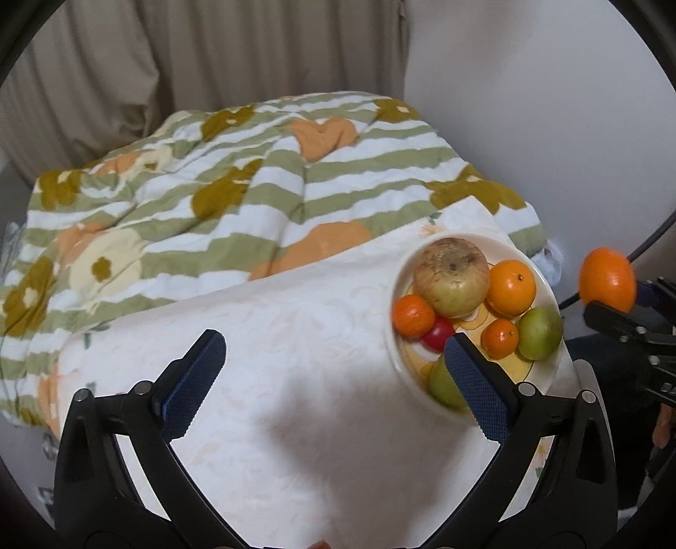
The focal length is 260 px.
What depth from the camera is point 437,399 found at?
168 millimetres

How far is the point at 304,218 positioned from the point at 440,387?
0.467 meters

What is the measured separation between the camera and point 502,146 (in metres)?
0.664

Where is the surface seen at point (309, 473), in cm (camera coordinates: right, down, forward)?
(-2.3, 17.9, 16.0)

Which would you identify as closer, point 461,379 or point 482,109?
point 461,379

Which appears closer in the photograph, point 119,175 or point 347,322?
point 347,322

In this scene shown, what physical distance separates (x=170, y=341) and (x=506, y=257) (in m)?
0.378

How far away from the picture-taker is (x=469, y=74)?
64.7 cm

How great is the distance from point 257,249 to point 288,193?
170 millimetres

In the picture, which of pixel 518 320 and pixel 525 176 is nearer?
pixel 518 320

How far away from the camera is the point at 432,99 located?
35.55 inches

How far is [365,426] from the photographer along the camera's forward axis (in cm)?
18.5

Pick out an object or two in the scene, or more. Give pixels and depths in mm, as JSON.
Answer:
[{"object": "quilt", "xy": [253, 202], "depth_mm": 489}, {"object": "cream plate", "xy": [547, 291], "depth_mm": 214}, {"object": "cream floral cloth", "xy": [274, 338], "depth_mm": 231}]

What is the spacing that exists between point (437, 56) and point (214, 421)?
3.958ft

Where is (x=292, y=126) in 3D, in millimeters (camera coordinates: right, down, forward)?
(-134, -401, 716)

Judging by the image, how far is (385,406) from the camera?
0.195m

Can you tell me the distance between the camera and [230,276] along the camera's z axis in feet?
1.356

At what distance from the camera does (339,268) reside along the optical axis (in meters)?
0.282
